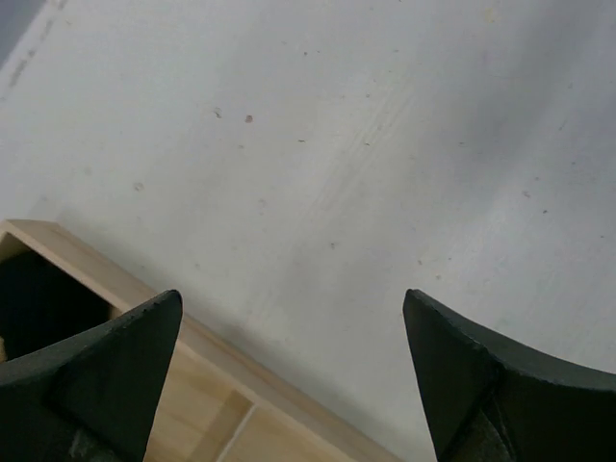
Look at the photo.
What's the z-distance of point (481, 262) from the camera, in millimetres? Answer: 297 mm from the camera.
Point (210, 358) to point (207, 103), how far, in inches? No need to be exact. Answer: Roughly 8 in.
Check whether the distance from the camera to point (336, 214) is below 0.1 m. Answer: no
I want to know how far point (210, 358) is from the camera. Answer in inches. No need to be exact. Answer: Point (210, 358) sits about 10 in away.
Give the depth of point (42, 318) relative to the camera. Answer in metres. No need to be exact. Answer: Roughly 0.29 m from the viewpoint.
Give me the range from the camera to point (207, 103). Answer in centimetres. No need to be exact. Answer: It's about 31 cm away.
